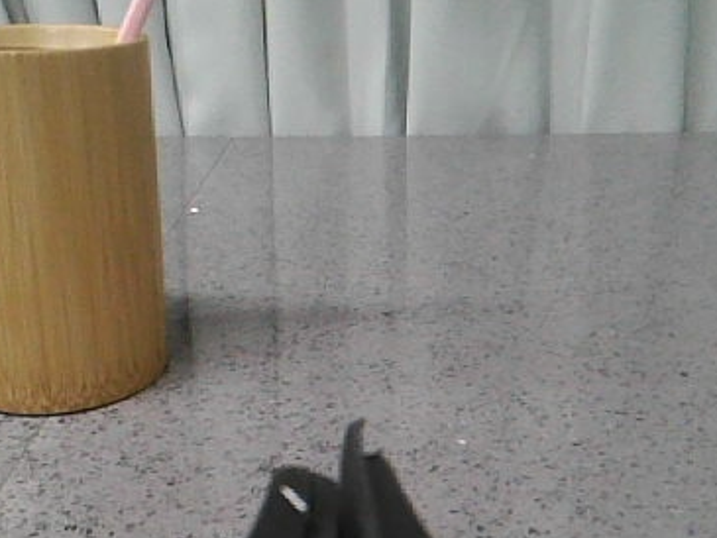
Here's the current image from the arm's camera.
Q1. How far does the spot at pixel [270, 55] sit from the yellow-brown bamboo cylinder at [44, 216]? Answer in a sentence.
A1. Taking depth into account, the yellow-brown bamboo cylinder at [44, 216] and the spot at pixel [270, 55] are 0.459 m apart.

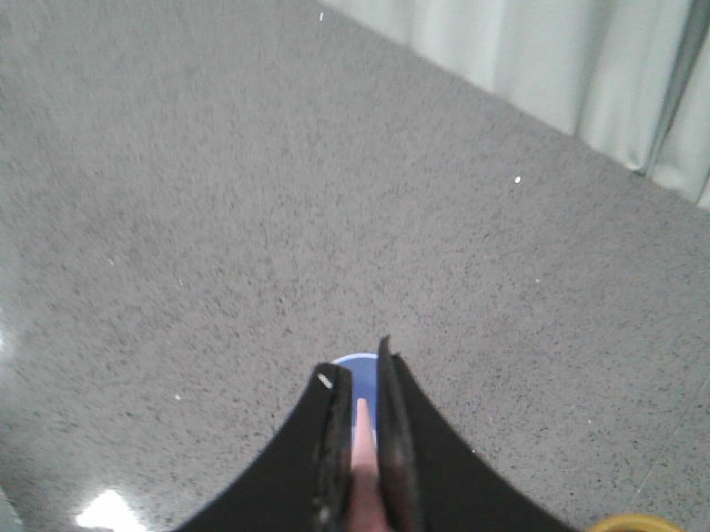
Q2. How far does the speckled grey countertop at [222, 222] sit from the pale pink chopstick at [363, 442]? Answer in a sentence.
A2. Taking depth into account, the pale pink chopstick at [363, 442] and the speckled grey countertop at [222, 222] are 0.481 m apart.

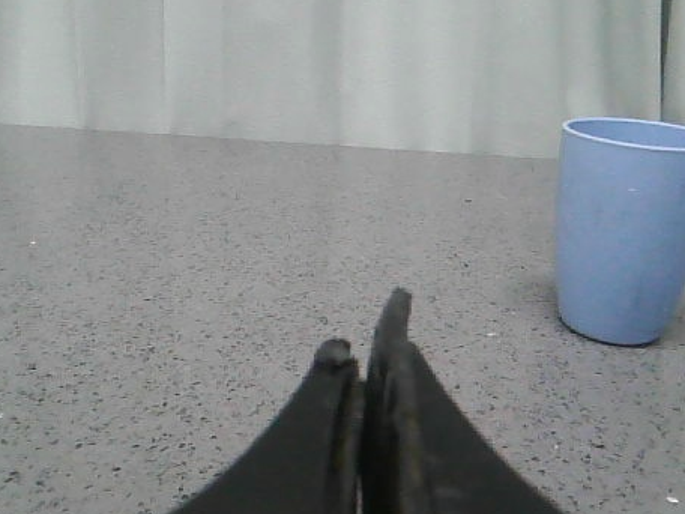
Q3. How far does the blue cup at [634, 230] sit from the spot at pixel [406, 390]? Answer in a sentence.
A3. Taking depth into account, the spot at pixel [406, 390] and the blue cup at [634, 230] are 0.277 m apart.

